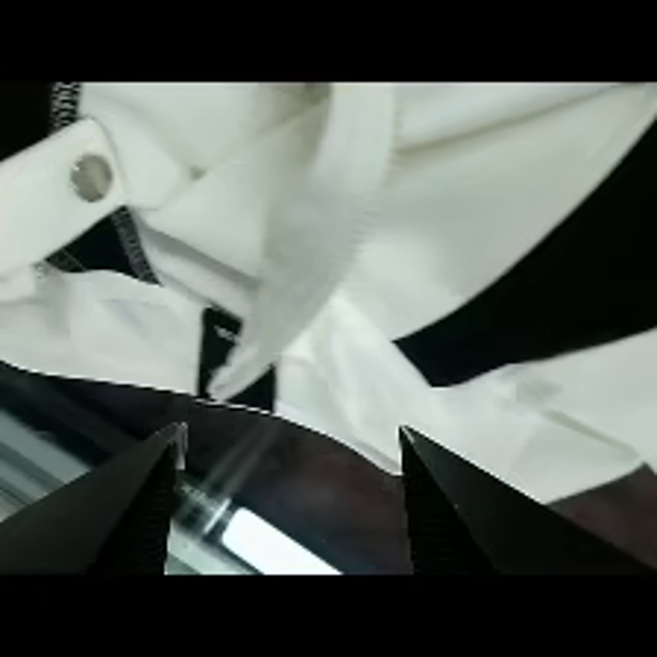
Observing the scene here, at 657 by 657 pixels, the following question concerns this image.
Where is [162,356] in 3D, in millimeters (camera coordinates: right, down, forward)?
(-51, -3, 283)

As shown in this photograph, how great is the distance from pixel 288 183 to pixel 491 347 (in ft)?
0.292

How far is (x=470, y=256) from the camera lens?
217 millimetres

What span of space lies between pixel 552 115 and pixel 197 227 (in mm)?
119

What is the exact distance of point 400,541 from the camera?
0.893 ft

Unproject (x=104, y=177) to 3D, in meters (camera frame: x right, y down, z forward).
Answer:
(-0.066, -0.068, 0.245)

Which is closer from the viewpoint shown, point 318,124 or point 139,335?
point 318,124

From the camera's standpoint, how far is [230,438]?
287 mm

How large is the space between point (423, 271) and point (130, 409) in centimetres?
14.8

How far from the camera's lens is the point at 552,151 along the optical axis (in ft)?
0.687

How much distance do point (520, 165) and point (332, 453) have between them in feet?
0.422

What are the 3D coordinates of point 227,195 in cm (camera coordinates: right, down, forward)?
(-2.0, -5.8, 22.9)

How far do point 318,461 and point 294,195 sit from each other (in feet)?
0.367

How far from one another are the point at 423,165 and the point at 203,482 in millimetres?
163

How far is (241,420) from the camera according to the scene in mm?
284

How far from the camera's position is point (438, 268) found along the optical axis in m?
0.221

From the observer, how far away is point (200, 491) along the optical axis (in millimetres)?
296

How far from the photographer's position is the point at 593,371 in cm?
23.6

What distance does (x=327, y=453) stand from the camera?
0.899 feet
